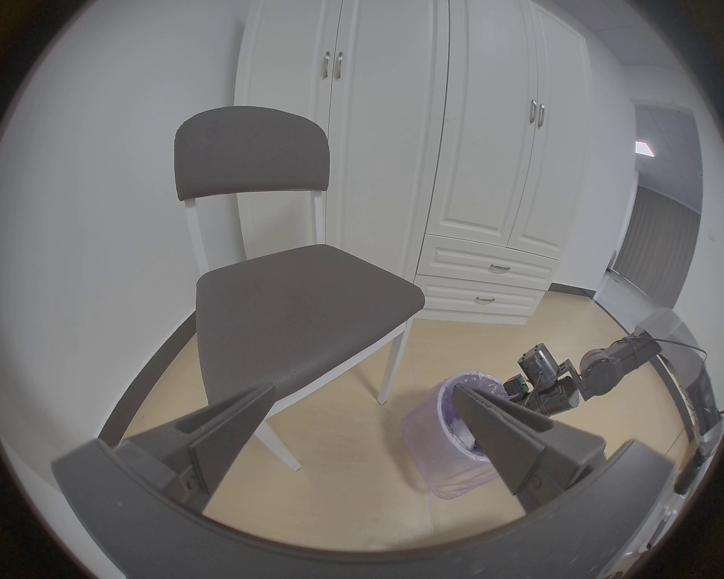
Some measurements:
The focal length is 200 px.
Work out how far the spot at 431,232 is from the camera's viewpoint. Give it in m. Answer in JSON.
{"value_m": 0.742}

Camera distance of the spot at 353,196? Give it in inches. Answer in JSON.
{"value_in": 27.3}

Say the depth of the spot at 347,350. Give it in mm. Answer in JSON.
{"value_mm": 248}

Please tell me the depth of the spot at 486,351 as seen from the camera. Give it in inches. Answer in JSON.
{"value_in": 31.9}

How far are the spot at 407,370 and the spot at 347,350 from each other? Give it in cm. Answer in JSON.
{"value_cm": 56.4}

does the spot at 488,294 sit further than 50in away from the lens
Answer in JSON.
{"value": false}

